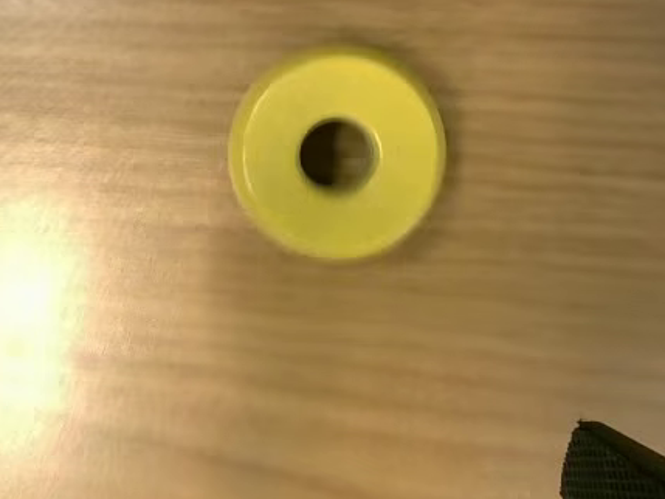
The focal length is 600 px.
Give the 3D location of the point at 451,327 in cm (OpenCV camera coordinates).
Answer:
(3.0, 2.0, 15.9)

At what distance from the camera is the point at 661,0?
148mm

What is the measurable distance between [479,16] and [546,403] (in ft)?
0.33

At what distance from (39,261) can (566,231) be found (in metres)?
0.14

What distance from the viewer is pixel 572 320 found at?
0.528 feet

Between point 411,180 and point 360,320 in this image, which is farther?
point 360,320

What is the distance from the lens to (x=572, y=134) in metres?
0.15

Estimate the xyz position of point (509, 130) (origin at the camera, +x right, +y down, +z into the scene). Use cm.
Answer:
(4.3, -2.9, 15.1)

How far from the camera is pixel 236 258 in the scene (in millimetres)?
152

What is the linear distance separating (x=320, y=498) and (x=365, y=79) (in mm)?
111

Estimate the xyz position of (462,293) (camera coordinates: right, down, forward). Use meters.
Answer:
(0.033, 0.011, 0.158)

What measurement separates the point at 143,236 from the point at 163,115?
0.102 ft

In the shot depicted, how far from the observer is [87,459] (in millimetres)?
160

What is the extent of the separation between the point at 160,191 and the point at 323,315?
5.2 centimetres

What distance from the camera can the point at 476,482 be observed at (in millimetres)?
168

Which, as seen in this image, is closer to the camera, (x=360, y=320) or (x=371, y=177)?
(x=371, y=177)

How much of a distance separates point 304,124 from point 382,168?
19 mm

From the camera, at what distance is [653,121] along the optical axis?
15.3 centimetres

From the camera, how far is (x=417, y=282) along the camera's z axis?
0.514 ft

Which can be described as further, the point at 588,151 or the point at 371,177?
the point at 588,151

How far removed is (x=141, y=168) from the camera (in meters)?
0.15
